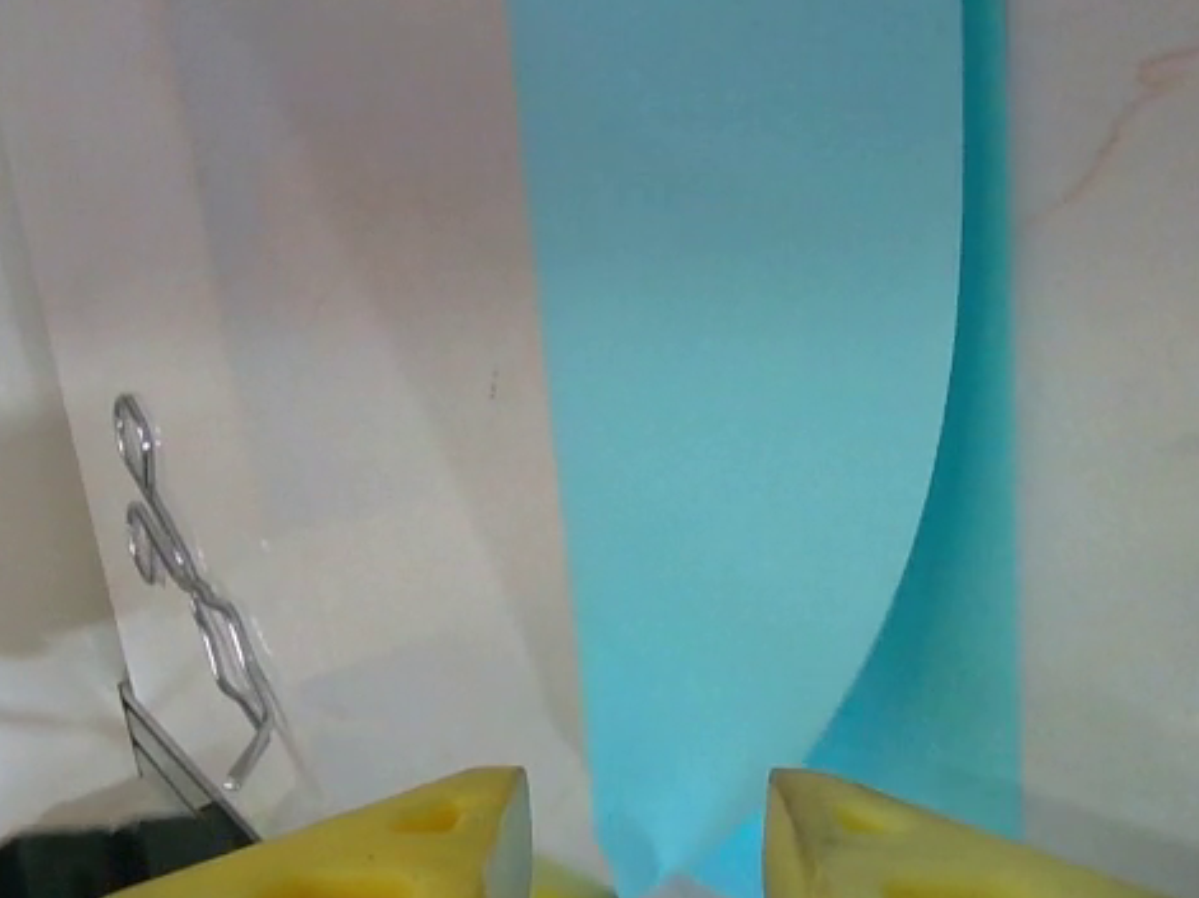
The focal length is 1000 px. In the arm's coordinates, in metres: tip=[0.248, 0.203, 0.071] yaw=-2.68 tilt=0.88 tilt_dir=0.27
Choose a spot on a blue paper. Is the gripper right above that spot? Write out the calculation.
Blue paper: pixel (736, 13)
Where the gripper would land: (1005, 621)
Gap right in the picture ~ -0.051 m
Gap up in the picture ~ 0.077 m
Picture right, in the arm's axes = (cos(yaw), sin(yaw)) = (cos(-2.68), sin(-2.68)) = (-0.895, -0.445)
Picture up, in the arm's axes = (-sin(yaw), cos(yaw)) = (0.445, -0.895)
Move = gap right * picture right + gap up * picture up = -0.051 * (-0.895, -0.445) + 0.077 * (0.445, -0.895) = (0.080, -0.046) m
New position = tip + move = (0.248, 0.203) + (0.080, -0.046) = (0.328, 0.157) m
Length of the move = sqrt(0.080**2 + (-0.046)**2) = 0.092 m
Lined up (within 0.02 m)? 0.092 >= 0.02, so no
